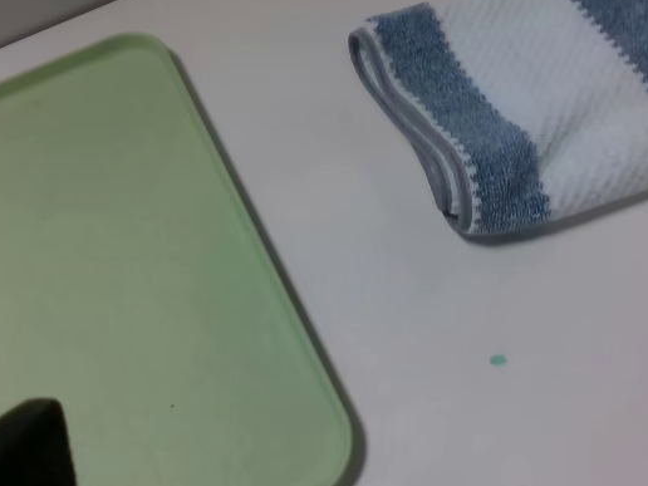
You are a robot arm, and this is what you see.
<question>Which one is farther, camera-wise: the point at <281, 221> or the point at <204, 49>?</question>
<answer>the point at <204, 49></answer>
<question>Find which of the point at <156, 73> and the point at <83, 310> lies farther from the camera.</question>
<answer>the point at <156, 73></answer>
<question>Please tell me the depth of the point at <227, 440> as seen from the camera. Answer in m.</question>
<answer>0.418 m</answer>
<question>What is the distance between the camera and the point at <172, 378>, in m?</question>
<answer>0.442 m</answer>
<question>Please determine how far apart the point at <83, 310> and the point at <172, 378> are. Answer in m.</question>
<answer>0.077 m</answer>
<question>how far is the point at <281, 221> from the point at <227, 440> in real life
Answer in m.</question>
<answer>0.142 m</answer>
